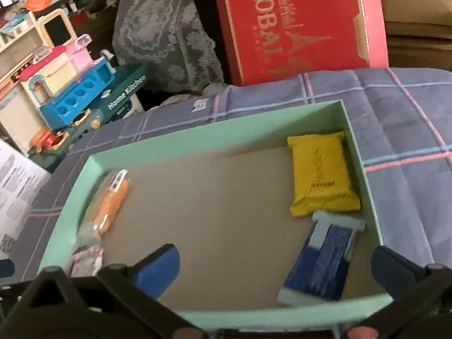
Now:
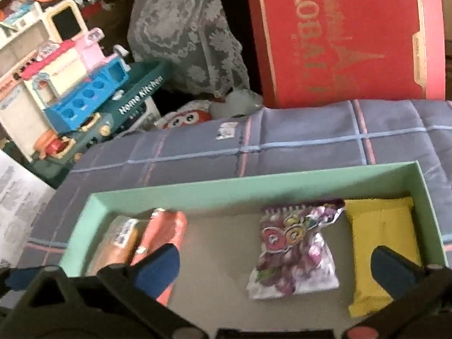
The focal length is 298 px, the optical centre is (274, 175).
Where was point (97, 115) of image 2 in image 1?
[88, 111]
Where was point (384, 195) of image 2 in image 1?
[320, 131]
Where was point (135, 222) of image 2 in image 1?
[126, 172]
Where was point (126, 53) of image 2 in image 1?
[111, 56]
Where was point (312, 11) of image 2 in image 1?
[268, 5]
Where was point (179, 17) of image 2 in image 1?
[159, 22]
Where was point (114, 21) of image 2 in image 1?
[99, 29]
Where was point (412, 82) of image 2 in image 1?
[356, 57]
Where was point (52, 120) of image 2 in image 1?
[47, 117]
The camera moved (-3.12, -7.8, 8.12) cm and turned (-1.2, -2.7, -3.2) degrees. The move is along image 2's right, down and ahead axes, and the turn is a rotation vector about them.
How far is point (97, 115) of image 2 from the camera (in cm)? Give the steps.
In image 1: (88, 111)
Lens distortion: too large to triangulate
Depth by eye ≈ 71.9 cm
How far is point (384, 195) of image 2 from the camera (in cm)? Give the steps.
In image 1: (320, 131)
Lens distortion: too large to triangulate
Depth by eye ≈ 27.9 cm
